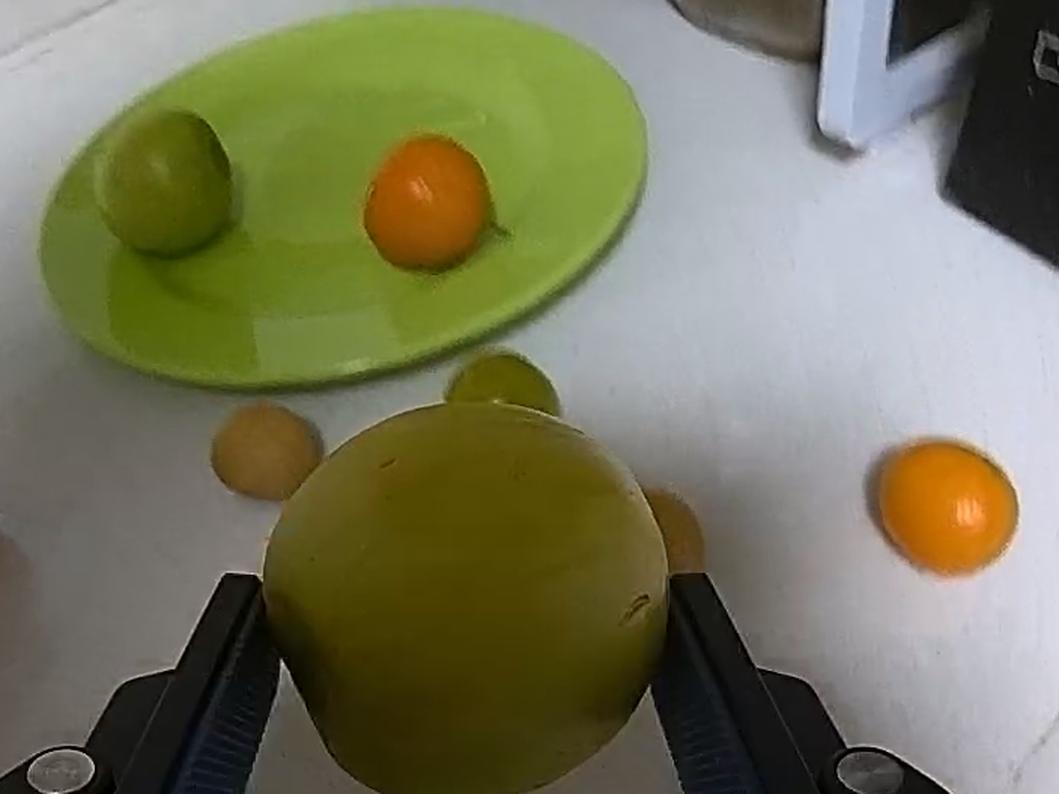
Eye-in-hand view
For this photo, is the small orange at 429,202 or the large yellow-green fruit at 470,569 closer to the camera?

the large yellow-green fruit

width of the large yellow-green fruit at 470,569, in centimetres? Roughly is fine.

5 cm

Let's figure out how wide the small orange at 429,202 is. (in centimetres) Roughly is fine.

4 cm

